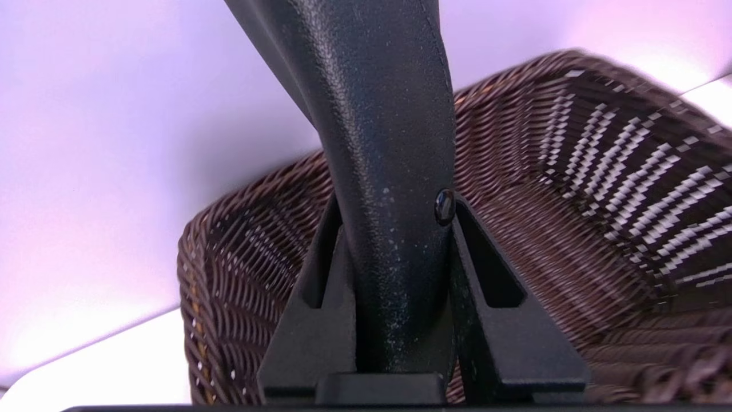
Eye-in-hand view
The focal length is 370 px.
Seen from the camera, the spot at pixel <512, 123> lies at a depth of 0.27 m.
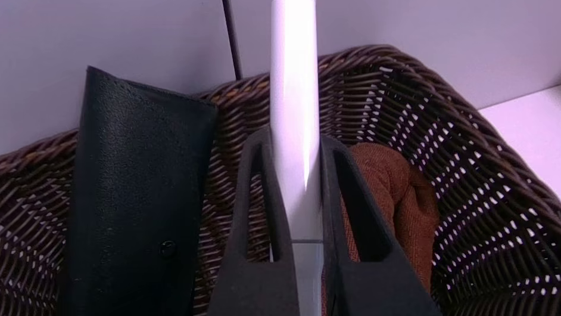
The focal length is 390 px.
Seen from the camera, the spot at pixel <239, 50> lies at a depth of 0.23 m.
